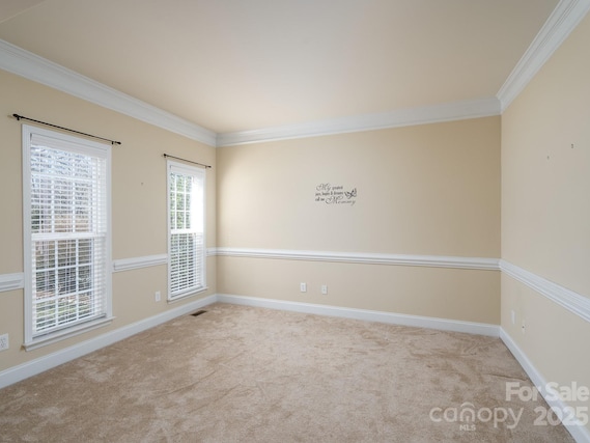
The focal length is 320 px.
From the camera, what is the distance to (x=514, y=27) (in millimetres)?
2453

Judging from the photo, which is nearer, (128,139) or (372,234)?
(128,139)

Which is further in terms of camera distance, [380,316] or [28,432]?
[380,316]

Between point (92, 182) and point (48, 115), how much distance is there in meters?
0.73

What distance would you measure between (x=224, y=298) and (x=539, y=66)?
15.9 ft

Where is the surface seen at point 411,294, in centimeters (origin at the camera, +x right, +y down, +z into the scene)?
(152, 95, 427)

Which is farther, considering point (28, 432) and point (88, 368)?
point (88, 368)

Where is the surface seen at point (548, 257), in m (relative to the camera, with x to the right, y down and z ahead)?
(1.94, 0.28, 2.55)

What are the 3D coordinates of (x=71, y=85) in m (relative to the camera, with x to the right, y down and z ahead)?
(-2.21, -1.34, 3.05)

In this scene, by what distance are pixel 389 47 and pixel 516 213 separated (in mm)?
2081

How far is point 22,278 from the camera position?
266 centimetres

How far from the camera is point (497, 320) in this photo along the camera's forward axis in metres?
3.92

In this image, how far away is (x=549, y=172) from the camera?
255 cm

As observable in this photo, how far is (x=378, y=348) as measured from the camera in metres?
3.51

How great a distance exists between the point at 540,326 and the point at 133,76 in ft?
14.1

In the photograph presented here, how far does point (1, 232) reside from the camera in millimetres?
2529

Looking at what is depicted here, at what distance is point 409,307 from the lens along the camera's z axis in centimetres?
428

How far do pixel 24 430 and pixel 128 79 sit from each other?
3052 millimetres

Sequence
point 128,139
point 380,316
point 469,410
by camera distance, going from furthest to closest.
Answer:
point 380,316 > point 128,139 > point 469,410

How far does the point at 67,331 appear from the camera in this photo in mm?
3016

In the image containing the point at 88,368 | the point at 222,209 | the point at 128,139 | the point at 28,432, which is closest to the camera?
the point at 28,432

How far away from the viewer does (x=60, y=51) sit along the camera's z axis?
2627 millimetres

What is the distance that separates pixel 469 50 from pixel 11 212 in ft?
13.5
